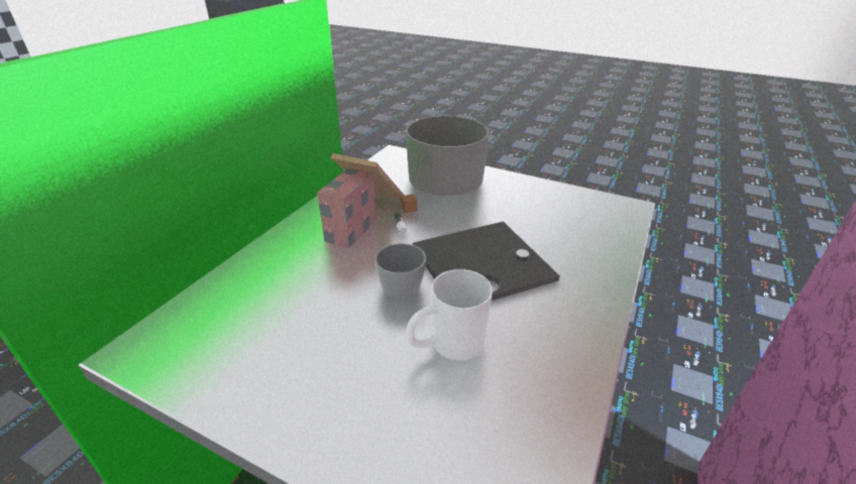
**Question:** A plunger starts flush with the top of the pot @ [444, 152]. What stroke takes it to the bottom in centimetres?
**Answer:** 9.9

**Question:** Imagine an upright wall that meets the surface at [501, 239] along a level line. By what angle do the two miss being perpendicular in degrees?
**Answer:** 0

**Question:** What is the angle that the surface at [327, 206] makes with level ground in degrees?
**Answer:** 90

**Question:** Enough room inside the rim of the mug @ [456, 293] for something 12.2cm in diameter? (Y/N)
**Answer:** N.

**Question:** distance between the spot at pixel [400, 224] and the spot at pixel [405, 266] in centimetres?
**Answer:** 11.9

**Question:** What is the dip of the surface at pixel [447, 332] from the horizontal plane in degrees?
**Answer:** 88

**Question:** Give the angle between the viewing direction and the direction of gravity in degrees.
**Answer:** 55

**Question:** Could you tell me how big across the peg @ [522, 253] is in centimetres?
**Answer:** 1.9

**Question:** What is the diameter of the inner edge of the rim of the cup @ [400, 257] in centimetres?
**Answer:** 6.8

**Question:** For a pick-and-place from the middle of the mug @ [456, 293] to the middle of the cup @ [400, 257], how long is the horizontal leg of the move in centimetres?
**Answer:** 13.4

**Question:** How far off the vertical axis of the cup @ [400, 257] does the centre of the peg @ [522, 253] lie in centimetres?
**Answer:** 19.5

